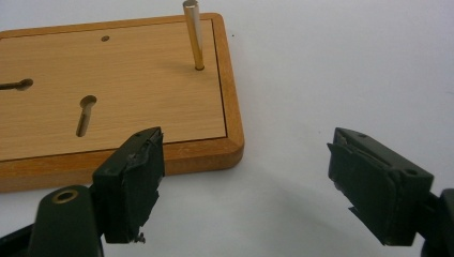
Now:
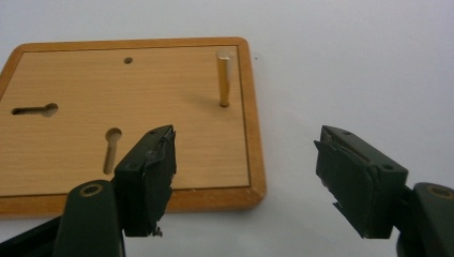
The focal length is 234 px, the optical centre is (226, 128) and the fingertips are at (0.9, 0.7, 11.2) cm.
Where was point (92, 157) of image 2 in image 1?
[66, 123]
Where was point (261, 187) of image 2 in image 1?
[238, 137]
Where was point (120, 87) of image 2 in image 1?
[96, 60]
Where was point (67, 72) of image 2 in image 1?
[45, 52]
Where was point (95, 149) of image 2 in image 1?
[69, 115]
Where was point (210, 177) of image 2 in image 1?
[185, 131]
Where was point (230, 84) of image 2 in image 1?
[204, 50]
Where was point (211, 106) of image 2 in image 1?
[187, 70]
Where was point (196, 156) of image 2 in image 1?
[172, 114]
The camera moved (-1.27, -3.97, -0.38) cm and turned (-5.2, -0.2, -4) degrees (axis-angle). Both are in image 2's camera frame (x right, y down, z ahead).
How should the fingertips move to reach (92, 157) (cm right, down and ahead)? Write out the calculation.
In image 1: (66, 123)
Lens distortion: small
With the camera's turn undone = (66, 123) rotated by (5.2, 0.2, 4) degrees = (67, 90)
Disparity in y = 90 - 157 = -67 px
Pixels from centre = 90 - 128 = -38 px
Depth = (focal length · move down - pixels from centre · move ahead) / disparity = (234 · (-3.97) - (-38) · (-0.38)) / (-67) = (-928.98 - 14.44) / (-67) = -943.42 / (-67) = 14.1 cm
Right of the camera = (x - centre x) · depth / focal length = (92 - 226) · 14.1 / 234 = -8.1 cm
Down from the camera = (y - centre y) · depth / focal length = (157 - 128) · 14.1 / 234 = 1.7 cm
Offset = (right, down, depth) - fingertips = (-8.1, 1.7, 14.1) - (0.9, 0.7, 11.2) = (-9.0, 1.0, 2.9) cm
Between the fingers? no
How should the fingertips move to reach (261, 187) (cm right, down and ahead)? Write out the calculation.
In image 1: (238, 137)
Lens distortion: small
With the camera's turn undone = (238, 137) rotated by (5.2, 0.2, 4) degrees = (239, 117)
Disparity in y = 117 - 187 = -70 px
Pixels from centre = 117 - 128 = -11 px
Depth = (focal length · move down - pixels from centre · move ahead) / disparity = (234 · (-3.97) - (-11) · (-0.38)) / (-70) = (-928.98 - 4.18) / (-70) = -933.16 / (-70) = 13.3 cm
Right of the camera = (x - centre x) · depth / focal length = (261 - 226) · 13.3 / 234 = 2.0 cm
Down from the camera = (y - centre y) · depth / focal length = (187 - 128) · 13.3 / 234 = 3.4 cm
Offset = (right, down, depth) - fingertips = (2.0, 3.4, 13.3) - (0.9, 0.7, 11.2) = (1.1, 2.7, 2.1) cm
Between the fingers? no
